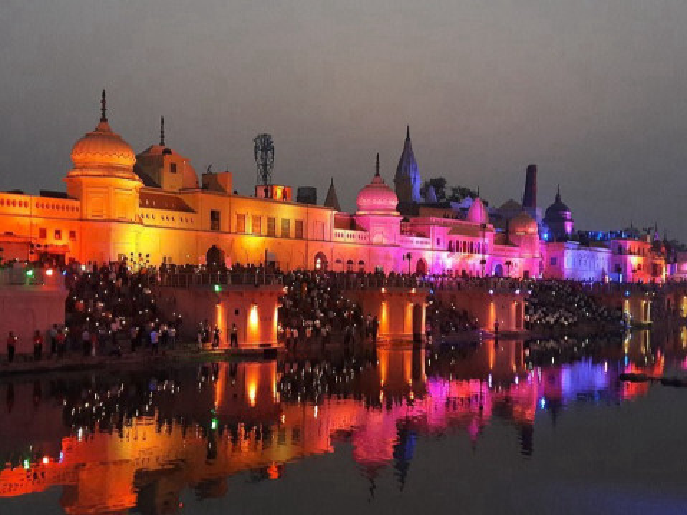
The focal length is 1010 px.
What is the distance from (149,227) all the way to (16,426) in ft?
79.6

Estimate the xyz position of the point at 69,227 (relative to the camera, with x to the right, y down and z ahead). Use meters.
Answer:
(-12.22, -1.34, 44.68)

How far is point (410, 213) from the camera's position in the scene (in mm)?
76882

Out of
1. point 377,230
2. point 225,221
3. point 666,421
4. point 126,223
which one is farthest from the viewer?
point 377,230

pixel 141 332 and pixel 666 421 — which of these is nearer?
pixel 666 421

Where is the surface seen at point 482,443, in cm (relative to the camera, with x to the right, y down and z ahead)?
(354, 475, 2574)

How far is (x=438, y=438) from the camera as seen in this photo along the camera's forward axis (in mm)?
26186

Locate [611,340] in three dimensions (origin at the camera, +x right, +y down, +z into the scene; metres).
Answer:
(17.22, 5.34, 65.08)

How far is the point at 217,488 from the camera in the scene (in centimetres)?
2014

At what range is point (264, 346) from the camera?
4300 centimetres

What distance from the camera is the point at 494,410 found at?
31188mm

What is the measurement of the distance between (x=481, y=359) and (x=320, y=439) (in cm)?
2271

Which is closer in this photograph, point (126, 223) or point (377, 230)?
point (126, 223)

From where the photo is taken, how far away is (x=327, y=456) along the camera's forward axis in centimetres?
2342

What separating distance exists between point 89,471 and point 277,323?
24.1 meters

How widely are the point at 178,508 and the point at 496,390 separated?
1929 cm

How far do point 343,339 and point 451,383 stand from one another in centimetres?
1239

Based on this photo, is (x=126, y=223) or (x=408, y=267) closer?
(x=126, y=223)

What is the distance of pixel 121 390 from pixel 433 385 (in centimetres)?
1143

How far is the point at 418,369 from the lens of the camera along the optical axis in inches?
1625

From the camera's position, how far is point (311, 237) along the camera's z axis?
6022 cm

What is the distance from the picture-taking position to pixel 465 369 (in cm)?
4228

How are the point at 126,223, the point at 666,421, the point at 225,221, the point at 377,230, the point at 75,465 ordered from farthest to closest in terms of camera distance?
1. the point at 377,230
2. the point at 225,221
3. the point at 126,223
4. the point at 666,421
5. the point at 75,465
